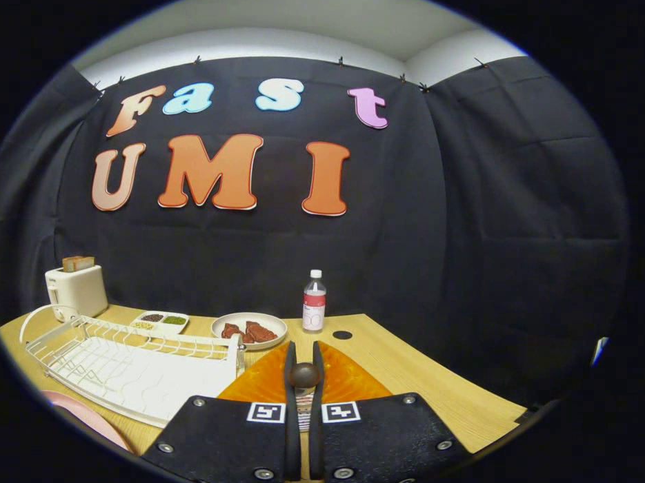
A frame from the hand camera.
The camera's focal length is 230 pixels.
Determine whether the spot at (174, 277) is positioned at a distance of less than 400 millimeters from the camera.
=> Nope.
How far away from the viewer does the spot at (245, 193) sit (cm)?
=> 67.7 centimeters.
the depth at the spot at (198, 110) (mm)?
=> 607 millimeters.
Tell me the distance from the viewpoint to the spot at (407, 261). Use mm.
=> 811 millimeters.
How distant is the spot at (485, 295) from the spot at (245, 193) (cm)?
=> 93.2 centimeters.
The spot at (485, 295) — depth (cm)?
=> 64.5 centimeters.
